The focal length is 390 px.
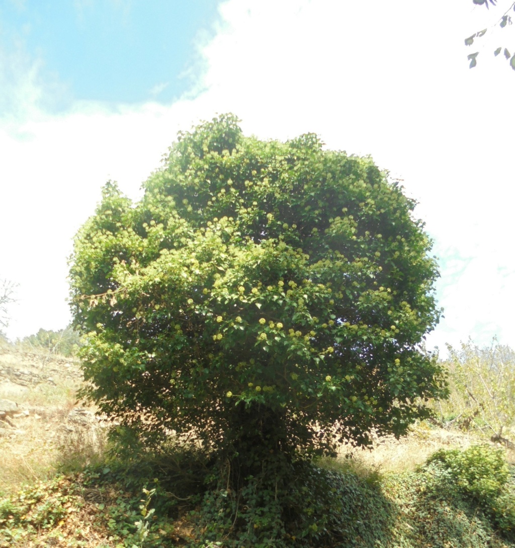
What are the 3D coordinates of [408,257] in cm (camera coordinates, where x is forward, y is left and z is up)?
(691, -270, 29)

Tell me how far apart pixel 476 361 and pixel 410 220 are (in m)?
13.5

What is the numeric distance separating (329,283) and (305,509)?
3822 mm

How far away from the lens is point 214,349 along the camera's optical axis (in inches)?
254

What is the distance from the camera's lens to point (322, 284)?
19.1 feet

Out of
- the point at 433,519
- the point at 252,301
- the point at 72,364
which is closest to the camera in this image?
the point at 252,301

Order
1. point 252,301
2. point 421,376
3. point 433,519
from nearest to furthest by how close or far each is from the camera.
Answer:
point 252,301
point 421,376
point 433,519

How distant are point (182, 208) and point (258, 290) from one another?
294 centimetres

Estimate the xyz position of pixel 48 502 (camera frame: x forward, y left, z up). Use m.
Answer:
(5.52, 2.99, -3.27)

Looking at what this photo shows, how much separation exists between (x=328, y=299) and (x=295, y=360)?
1.10 metres

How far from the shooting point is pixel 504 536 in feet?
31.3

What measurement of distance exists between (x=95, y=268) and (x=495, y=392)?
1676 cm

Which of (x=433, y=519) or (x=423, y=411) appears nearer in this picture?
(x=423, y=411)

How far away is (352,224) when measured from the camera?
6617mm

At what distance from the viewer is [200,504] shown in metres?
6.43

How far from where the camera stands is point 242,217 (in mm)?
6988

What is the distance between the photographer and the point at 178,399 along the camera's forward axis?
6172 mm

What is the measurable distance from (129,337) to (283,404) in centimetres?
276

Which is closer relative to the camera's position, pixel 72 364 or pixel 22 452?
pixel 22 452

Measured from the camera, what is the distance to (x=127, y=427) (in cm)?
670

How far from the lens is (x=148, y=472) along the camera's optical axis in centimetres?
664

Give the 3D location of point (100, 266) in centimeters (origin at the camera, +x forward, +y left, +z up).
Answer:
(679, 276, 13)
